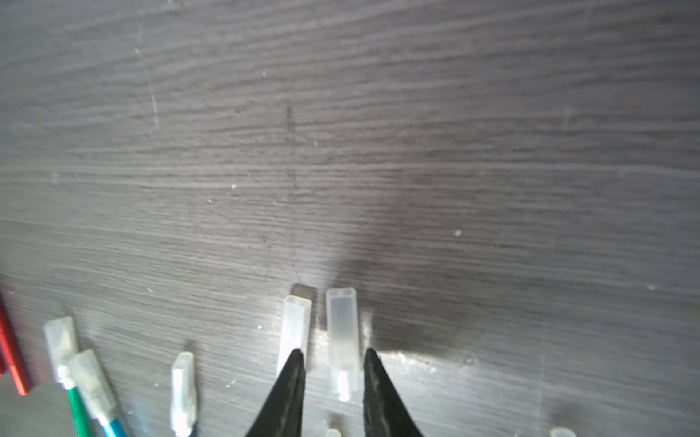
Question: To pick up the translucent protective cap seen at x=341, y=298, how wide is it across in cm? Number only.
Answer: 1.3

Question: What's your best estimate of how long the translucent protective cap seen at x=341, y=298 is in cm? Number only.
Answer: 4.9

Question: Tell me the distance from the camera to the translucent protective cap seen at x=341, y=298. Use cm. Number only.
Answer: 10.0

